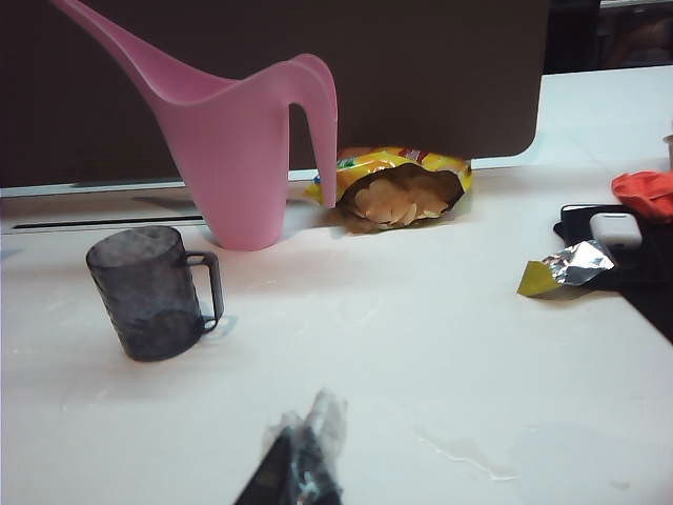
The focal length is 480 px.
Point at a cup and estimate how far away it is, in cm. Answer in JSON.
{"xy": [148, 294], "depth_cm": 39.3}
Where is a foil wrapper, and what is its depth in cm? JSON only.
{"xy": [568, 268], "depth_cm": 44.8}
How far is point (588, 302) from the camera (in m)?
0.442
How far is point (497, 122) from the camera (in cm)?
70.4
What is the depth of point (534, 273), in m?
0.451
